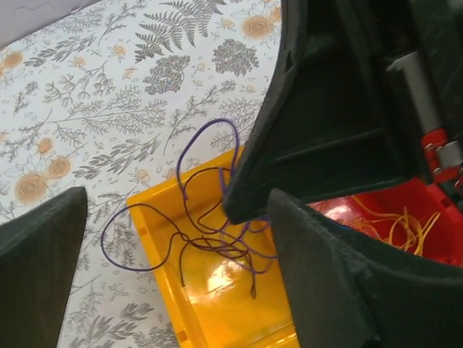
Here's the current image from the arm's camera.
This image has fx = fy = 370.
Operator: Tell me whether the jaws would still fall short of the yellow bin seen at (x=231, y=332) once pushed 2 cm along their axis.
a: No
b: Yes
Robot: a
Operator: The yellow bin seen at (x=231, y=332), left of the hand or right of it?
a: right
b: left
Robot: a
